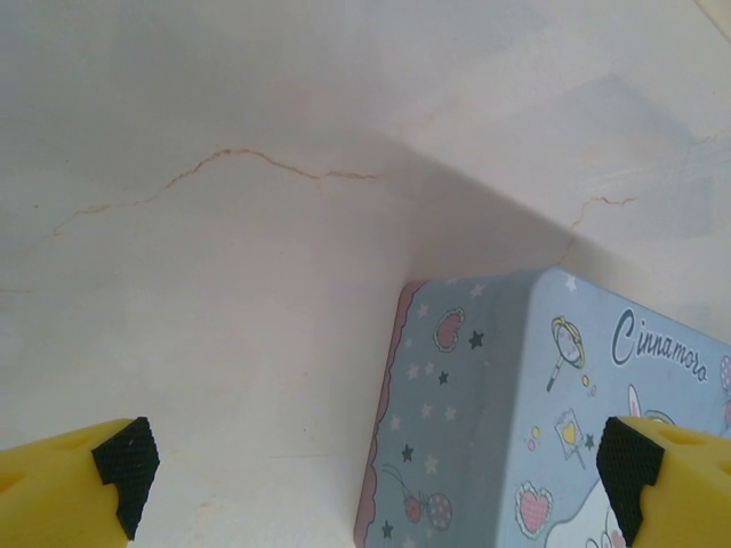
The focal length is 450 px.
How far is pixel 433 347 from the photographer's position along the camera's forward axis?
17.9 centimetres

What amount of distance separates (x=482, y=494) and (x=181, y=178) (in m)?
0.15

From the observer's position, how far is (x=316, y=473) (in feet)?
0.60

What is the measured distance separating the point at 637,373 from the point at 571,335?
0.05 meters

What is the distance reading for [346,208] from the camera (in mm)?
198

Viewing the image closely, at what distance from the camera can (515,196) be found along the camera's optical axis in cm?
25.9

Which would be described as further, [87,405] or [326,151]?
[326,151]

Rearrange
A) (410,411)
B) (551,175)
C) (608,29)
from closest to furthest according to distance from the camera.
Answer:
(410,411) < (551,175) < (608,29)

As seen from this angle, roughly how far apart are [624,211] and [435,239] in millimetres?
182

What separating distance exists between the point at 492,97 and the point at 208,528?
248mm

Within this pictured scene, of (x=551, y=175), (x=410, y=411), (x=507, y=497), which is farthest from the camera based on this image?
(x=551, y=175)

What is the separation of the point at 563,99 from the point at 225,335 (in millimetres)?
257

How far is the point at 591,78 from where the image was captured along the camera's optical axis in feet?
1.01

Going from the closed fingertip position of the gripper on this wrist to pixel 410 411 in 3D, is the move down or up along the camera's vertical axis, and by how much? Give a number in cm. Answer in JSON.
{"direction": "down", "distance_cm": 2.1}

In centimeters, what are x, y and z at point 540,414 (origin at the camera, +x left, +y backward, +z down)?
(-5.6, -14.4, 4.6)

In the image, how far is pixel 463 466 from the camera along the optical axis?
14.7 cm

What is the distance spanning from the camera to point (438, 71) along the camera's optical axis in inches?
9.12

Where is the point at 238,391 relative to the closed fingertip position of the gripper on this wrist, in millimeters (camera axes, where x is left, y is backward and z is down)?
(50, -75, 10)

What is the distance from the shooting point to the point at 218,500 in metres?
0.16

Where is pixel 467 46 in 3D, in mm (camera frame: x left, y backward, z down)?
(-55, -244, -123)

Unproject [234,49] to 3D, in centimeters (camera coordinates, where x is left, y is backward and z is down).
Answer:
(5.2, -17.5, -8.7)

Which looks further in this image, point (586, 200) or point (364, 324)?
point (586, 200)

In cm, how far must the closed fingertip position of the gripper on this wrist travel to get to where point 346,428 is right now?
10.4

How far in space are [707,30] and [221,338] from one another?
1.694 feet

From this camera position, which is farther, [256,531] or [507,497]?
[256,531]

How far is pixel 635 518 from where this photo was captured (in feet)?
0.27

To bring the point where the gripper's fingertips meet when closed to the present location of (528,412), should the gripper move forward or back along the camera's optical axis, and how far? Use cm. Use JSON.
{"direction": "forward", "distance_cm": 4.8}
